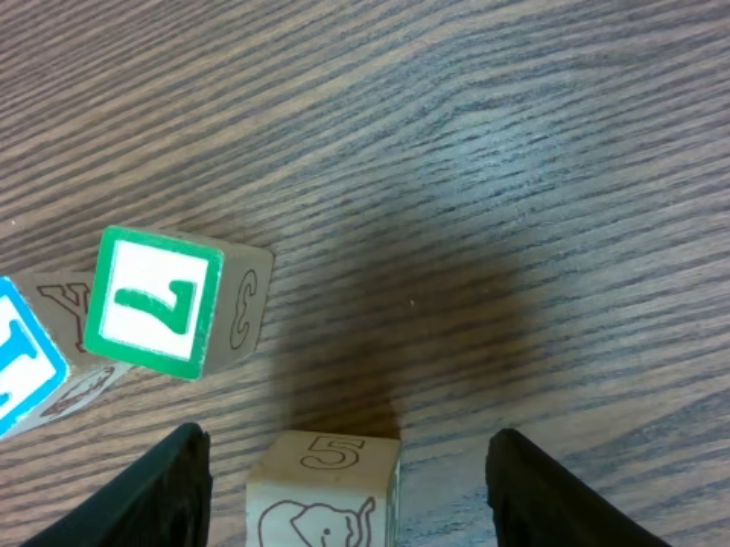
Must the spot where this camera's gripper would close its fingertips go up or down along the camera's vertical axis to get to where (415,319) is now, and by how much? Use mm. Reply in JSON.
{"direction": "up", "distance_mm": 23}

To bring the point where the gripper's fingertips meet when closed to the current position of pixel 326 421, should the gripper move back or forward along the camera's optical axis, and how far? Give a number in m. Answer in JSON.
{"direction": "forward", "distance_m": 0.038}

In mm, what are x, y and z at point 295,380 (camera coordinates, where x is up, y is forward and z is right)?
(-29, 134, -19)

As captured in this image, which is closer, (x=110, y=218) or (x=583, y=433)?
(x=583, y=433)

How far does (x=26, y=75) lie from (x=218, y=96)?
64 mm

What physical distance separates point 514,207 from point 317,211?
0.051 m

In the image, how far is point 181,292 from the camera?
0.106m

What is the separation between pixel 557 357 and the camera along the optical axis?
122 millimetres

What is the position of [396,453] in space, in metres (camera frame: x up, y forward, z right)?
(-0.044, 0.119, 0.008)

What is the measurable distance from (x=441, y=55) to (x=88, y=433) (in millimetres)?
147

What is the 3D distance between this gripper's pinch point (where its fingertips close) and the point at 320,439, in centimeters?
3.3

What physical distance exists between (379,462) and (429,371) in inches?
1.06

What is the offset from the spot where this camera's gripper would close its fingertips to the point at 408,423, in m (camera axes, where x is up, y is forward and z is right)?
(-0.005, 0.034, 0.012)

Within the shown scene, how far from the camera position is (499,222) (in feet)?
0.407

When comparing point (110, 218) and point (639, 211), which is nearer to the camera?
point (639, 211)

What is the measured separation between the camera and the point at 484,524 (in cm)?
12.6

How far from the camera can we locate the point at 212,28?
5.37 inches

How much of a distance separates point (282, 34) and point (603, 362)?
0.119 meters

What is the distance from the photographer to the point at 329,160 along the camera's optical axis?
0.430 ft

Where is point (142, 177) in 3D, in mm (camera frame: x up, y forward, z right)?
(28, 141, -64)

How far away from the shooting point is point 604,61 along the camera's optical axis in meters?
0.119

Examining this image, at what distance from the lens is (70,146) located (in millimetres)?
145

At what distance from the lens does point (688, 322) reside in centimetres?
11.7
